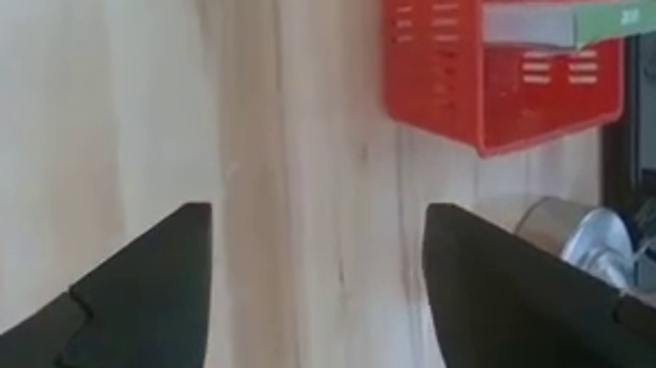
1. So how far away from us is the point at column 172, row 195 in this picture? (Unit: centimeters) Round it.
26 centimeters.
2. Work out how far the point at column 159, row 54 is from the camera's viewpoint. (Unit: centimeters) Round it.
24 centimeters.
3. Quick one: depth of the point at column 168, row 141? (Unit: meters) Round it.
0.25 meters.
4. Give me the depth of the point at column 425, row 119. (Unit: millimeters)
322 millimeters.
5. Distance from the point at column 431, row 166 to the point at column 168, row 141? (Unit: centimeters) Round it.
17 centimeters.
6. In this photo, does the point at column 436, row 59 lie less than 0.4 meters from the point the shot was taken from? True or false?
True.
